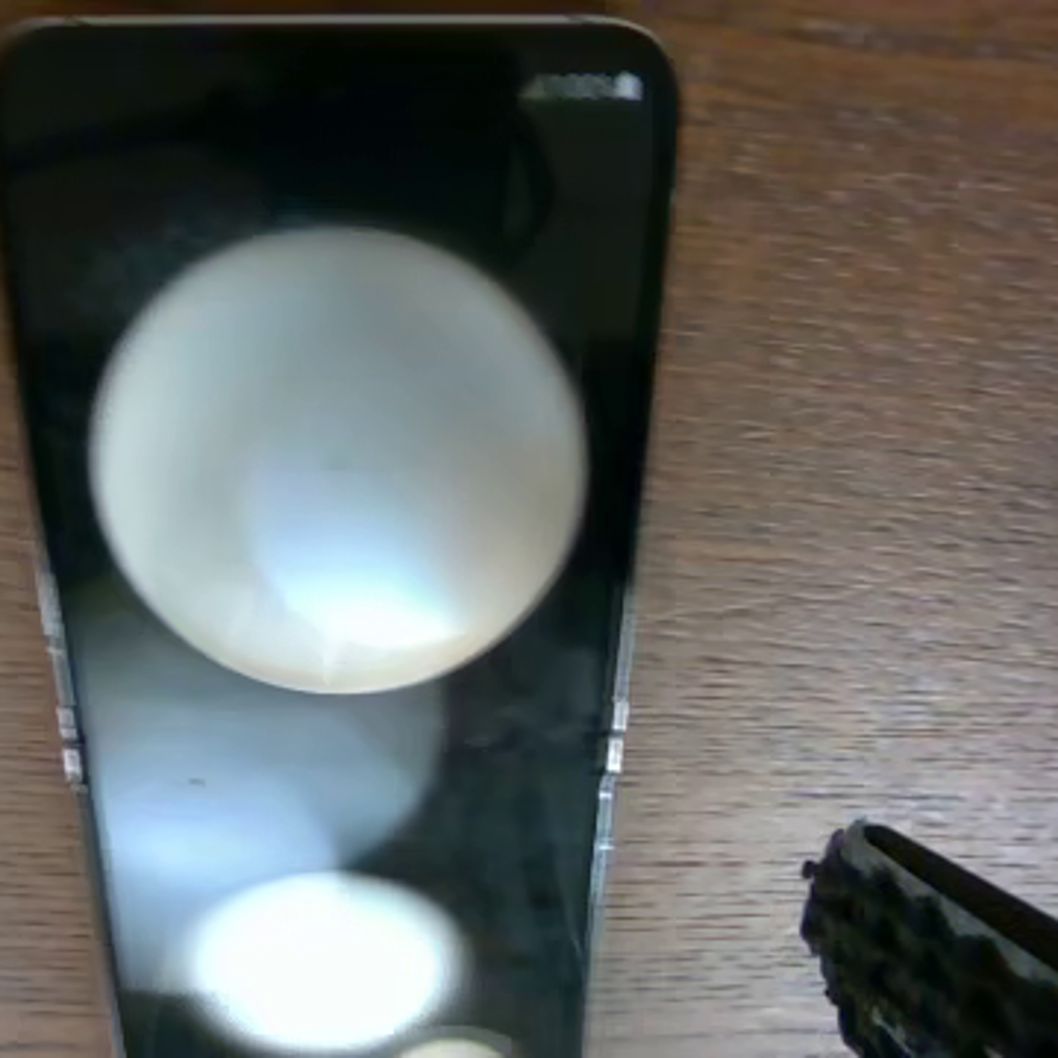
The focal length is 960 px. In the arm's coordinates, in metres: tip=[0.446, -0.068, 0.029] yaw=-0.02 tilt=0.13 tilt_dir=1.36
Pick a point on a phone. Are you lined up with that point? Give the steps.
Phone: at (351, 839)
Where the gripper would land: (385, 717)
Gap right in the picture: about -0.005 m
Gap up in the picture: about -0.019 m
Picture right, in the arm's axes = (cos(yaw), sin(yaw)) = (cos(-0.02), sin(-0.02)) = (1.000, -0.020)
Picture up, in the arm's axes = (-sin(yaw), cos(yaw)) = (0.020, 1.000)
Move = gap right * picture right + gap up * picture up = -0.005 * (1.000, -0.020) + (-0.019) * (0.020, 1.000) = (-0.005, -0.019) m
Goal = tip + move = (0.446, -0.068) + (-0.005, -0.019) = (0.441, -0.087) m
Distance to move = sqrt((-0.005)^2 + (-0.019)^2) = 0.01965 m
Lined up (within 0.02 m)? 0.01965 < 0.02, so yes
